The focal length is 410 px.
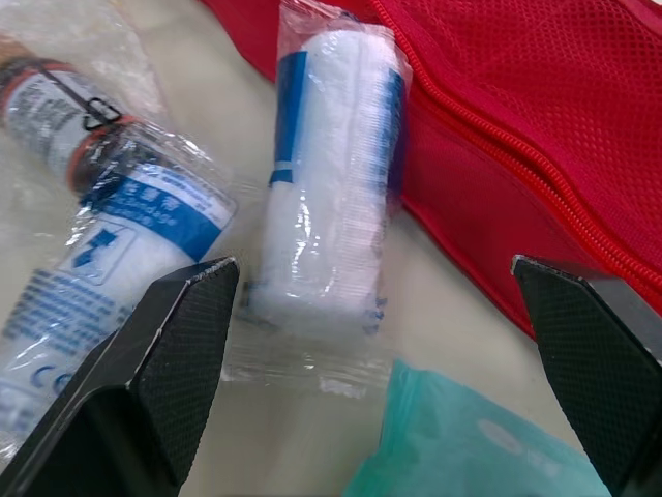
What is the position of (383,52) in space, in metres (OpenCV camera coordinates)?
(0.015, -0.058, 0.120)

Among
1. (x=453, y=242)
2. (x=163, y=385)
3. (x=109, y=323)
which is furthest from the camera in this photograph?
(x=453, y=242)

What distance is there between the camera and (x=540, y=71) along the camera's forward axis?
143mm

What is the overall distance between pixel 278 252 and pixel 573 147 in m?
0.10

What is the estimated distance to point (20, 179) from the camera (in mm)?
123

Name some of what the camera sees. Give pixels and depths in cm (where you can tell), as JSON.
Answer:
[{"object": "teal packet", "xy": [465, 446]}, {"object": "wrapped white bandage roll", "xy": [336, 176], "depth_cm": 11.0}]

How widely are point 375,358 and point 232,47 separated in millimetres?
131

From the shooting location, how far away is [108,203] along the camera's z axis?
100 millimetres

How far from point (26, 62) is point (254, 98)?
0.226 feet

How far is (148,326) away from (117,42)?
0.13 m

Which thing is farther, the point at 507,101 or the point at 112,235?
the point at 507,101

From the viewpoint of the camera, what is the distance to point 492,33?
0.484 feet

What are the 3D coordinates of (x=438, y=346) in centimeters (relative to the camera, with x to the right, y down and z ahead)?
(3.2, 3.0, 12.2)

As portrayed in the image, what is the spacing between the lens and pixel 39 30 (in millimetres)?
142

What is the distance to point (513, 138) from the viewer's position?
121mm

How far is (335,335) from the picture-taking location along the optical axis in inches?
4.13

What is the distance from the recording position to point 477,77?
144mm
